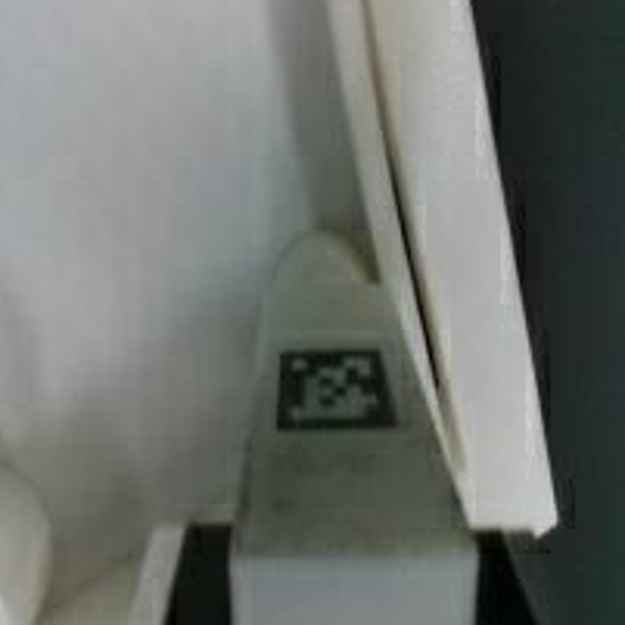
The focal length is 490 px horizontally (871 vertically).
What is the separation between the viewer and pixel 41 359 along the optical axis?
0.151 m

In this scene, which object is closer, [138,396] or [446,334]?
[446,334]

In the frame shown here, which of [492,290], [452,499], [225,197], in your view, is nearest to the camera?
[452,499]

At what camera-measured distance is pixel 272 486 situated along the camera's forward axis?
0.216ft

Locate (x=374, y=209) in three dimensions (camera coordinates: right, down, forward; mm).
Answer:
(15, -14, 118)

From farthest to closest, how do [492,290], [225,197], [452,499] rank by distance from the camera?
1. [225,197]
2. [492,290]
3. [452,499]

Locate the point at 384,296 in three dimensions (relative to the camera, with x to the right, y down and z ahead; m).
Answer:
(0.017, -0.002, 0.115)

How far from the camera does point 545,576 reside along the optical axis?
0.169m

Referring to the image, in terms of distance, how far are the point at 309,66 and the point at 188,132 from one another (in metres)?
0.036

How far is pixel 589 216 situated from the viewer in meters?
0.148

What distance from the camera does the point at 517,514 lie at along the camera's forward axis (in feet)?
0.438

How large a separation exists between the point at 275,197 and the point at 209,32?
1.23 inches

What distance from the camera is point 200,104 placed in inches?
5.45

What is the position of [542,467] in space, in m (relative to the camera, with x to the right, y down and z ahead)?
(0.061, 0.023, 0.131)

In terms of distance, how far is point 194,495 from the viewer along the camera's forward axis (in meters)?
0.159

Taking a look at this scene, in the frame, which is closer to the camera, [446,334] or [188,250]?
[446,334]

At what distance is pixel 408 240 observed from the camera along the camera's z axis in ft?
0.394

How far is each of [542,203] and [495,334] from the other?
0.038m

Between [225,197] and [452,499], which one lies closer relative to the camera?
[452,499]

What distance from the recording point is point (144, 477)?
158 mm

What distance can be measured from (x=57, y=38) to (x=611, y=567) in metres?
0.197

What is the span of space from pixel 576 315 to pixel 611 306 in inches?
0.41
